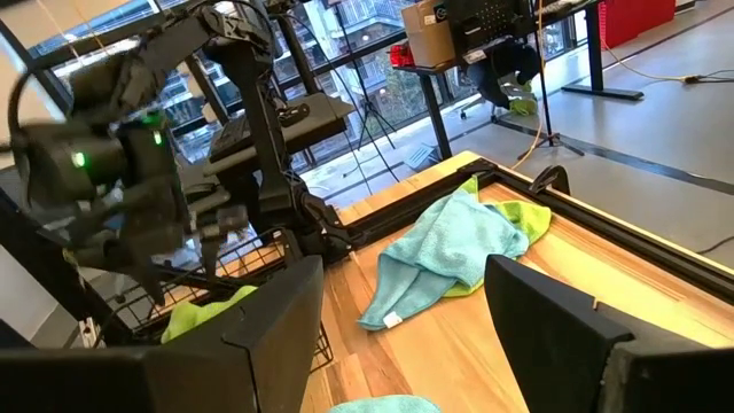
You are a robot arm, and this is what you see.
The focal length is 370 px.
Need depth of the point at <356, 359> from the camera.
46.7 centimeters.
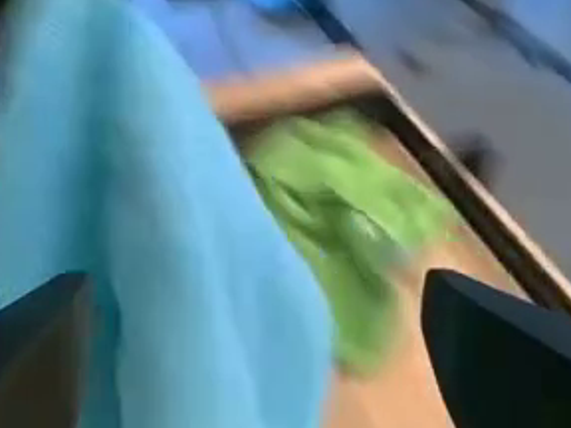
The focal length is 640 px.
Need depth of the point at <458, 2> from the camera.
293.0 centimeters.
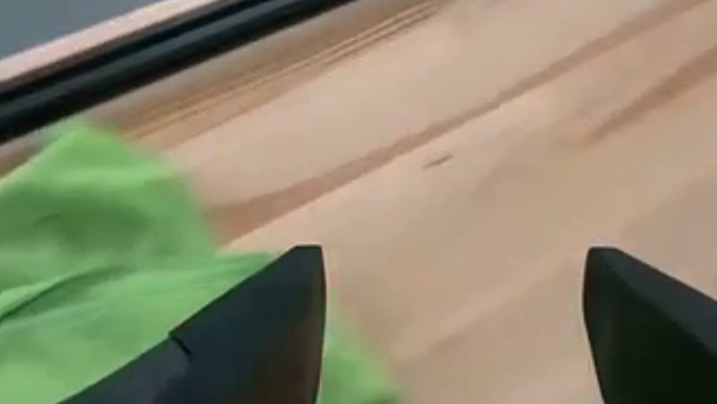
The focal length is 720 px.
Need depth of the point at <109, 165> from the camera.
33.5 centimeters.
